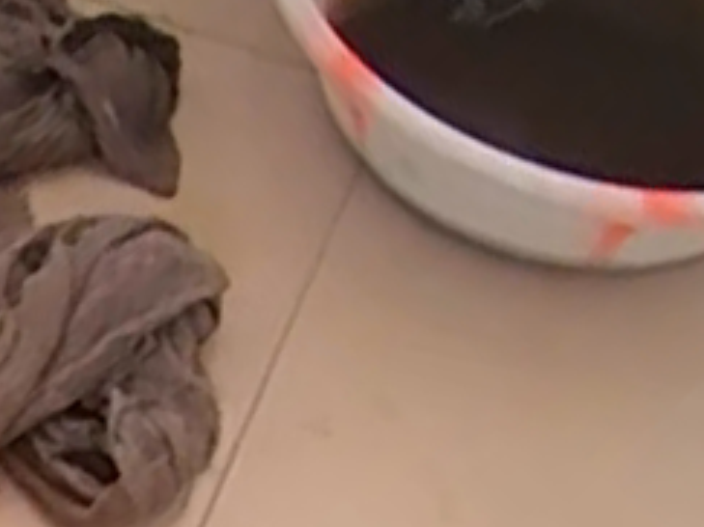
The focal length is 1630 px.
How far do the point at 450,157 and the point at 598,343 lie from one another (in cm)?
15.5

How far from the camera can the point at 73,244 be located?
771 millimetres

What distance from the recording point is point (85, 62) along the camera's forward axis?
859 mm

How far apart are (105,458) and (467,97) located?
1.034 feet

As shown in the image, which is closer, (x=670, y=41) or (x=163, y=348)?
(x=163, y=348)

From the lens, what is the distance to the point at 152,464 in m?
0.718

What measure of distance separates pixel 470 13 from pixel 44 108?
257 millimetres

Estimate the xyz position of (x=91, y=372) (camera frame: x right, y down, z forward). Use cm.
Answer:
(-11.9, 5.0, 73.6)

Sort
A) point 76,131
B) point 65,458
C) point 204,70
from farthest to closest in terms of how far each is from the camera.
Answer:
1. point 204,70
2. point 76,131
3. point 65,458

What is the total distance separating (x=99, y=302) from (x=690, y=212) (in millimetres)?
272

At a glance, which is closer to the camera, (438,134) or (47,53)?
(438,134)

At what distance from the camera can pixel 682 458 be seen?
79.7cm

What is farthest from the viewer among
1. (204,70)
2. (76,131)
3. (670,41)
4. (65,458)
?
(670,41)

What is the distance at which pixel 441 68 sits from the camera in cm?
92.9

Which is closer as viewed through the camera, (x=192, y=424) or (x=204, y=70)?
(x=192, y=424)

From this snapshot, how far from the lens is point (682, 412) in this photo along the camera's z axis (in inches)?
32.84

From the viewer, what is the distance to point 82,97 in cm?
85.4

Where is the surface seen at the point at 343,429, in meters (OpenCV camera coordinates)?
(-0.004, 0.079, 0.773)

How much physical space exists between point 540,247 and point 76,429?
9.98 inches

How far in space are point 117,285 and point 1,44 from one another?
8.53 inches

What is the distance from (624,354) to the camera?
873mm

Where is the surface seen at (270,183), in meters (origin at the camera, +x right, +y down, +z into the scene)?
(-0.045, -0.044, 0.897)

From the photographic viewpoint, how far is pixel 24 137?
0.825 meters
